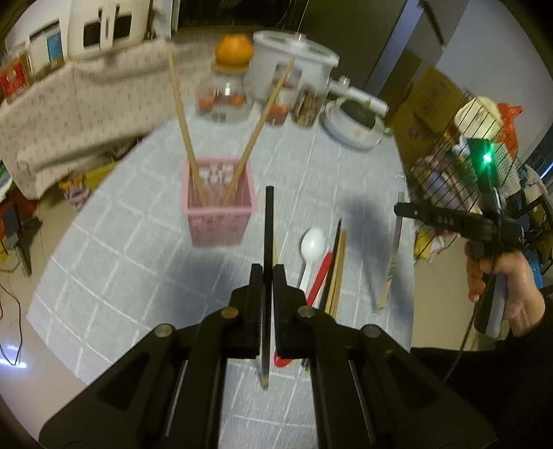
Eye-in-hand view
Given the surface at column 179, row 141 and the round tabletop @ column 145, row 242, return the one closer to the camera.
The round tabletop @ column 145, row 242 is in front.

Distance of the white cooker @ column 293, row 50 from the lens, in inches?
I'd estimate 14.2 inches.

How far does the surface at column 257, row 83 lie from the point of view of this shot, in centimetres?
I'd say 46.2 centimetres.

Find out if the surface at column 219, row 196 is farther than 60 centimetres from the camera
no

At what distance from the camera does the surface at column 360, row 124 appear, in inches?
17.3 inches or so.

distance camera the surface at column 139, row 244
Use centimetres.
25.9 centimetres or so.

